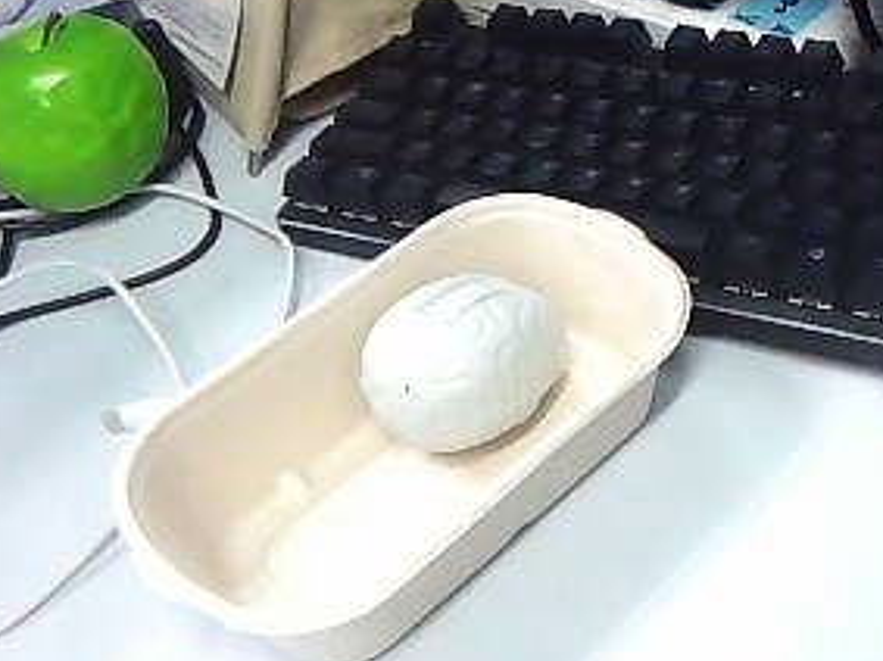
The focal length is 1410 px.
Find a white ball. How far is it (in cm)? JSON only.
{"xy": [460, 360], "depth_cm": 45.5}
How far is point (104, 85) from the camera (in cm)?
57.2
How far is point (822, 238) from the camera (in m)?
0.49
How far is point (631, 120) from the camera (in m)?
0.55
